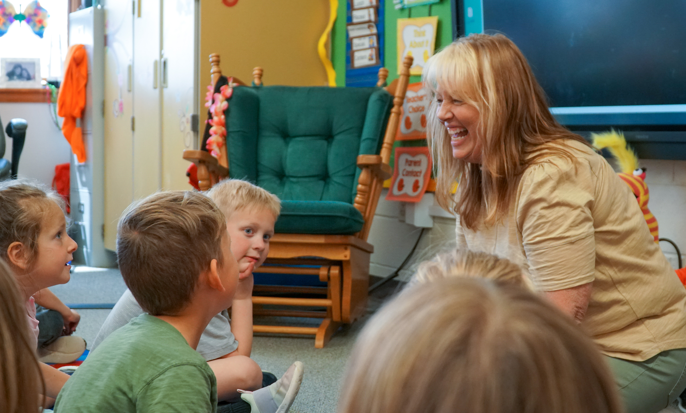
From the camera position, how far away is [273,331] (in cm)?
238

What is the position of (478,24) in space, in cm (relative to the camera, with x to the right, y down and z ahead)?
(55, -73, 248)

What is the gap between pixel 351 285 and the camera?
7.88 ft

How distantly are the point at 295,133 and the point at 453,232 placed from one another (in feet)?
2.85

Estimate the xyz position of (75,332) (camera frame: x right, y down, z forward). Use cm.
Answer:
(-108, 51, 249)

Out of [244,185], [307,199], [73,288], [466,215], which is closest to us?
[466,215]

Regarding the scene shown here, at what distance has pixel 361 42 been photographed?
132 inches

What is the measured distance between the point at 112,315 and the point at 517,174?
856mm

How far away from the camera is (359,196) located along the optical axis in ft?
8.23

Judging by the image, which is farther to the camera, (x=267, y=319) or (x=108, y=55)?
(x=108, y=55)

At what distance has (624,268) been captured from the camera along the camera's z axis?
1.05m

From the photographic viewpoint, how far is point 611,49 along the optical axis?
6.40 ft

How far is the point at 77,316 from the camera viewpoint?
1.81m

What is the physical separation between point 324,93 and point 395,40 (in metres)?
0.58

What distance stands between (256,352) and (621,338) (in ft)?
4.83

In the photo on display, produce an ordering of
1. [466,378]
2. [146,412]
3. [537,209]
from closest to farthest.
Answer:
[466,378], [146,412], [537,209]

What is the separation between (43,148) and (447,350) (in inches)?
185

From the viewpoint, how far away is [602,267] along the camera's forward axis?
3.45 feet

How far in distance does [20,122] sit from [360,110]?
6.65 feet

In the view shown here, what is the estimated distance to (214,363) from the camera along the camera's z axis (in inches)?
55.7

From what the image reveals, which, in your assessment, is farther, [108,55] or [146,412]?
[108,55]

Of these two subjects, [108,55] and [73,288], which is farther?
[108,55]

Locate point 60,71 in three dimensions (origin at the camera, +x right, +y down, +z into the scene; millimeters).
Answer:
(-2133, -1024, 4660)
